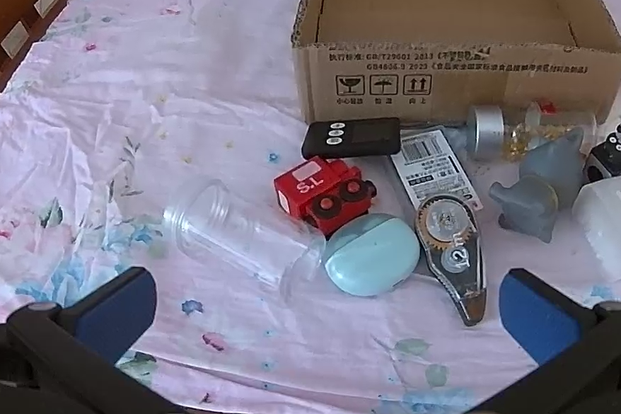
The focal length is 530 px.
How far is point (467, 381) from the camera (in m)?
0.270
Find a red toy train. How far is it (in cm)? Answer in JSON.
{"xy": [324, 193], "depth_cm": 33.3}
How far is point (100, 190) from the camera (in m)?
0.367
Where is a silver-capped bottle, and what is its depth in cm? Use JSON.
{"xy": [533, 126], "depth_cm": 34.9}
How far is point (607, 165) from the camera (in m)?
0.329
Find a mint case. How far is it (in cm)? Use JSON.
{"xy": [370, 253], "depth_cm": 31.0}
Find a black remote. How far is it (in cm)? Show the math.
Position in the image: (353, 136)
Endpoints: (303, 141), (400, 136)
Size in the image = sqrt((400 - 303)^2 + (141 - 136)^2) = 97 px
Real size ≈ 6.9 cm
Distance from the camera = focal length * real size / size in the image = 530 * 6.9 / 97 = 37.7 cm
